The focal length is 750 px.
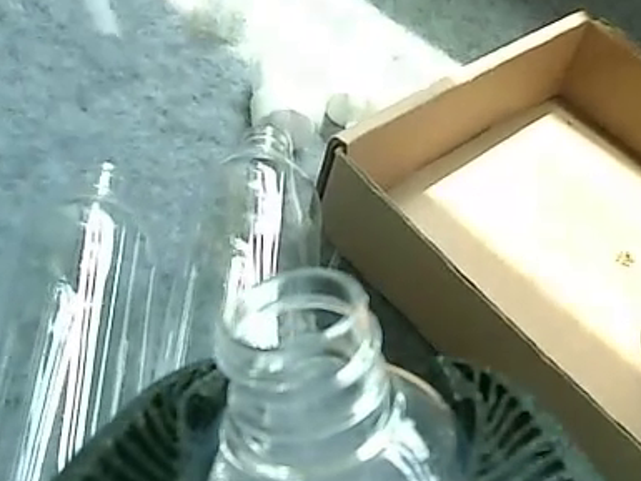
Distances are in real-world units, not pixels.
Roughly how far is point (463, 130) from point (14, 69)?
0.17m

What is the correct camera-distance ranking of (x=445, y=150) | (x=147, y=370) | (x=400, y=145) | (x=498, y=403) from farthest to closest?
(x=445, y=150) → (x=400, y=145) → (x=147, y=370) → (x=498, y=403)

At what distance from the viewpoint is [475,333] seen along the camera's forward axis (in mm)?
219

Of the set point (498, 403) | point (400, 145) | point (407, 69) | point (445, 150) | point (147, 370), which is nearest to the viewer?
point (498, 403)

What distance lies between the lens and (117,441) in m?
0.10

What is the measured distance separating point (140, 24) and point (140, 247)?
11.8cm

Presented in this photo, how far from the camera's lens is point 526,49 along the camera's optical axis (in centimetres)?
28.5

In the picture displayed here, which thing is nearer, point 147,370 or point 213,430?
point 213,430

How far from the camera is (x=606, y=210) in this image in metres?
0.29

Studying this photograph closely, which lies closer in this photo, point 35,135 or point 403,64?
point 35,135

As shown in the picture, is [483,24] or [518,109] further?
[483,24]

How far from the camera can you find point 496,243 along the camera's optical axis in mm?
274

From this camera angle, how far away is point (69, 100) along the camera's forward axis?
11.21 inches

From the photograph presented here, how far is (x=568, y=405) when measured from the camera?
7.92 inches

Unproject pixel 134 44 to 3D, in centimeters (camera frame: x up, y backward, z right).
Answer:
(8.0, -31.1, -7.6)

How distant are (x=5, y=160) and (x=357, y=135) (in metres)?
0.12

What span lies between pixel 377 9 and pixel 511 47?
9.6 centimetres

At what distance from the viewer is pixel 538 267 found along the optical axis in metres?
0.27

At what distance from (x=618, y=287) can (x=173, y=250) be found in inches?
6.30

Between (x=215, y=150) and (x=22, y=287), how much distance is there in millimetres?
85

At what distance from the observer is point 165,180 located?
0.883 ft

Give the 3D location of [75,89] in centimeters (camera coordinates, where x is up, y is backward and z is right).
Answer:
(5.7, -28.9, -9.2)

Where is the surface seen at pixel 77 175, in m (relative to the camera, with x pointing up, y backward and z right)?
(0.022, -0.263, -0.083)
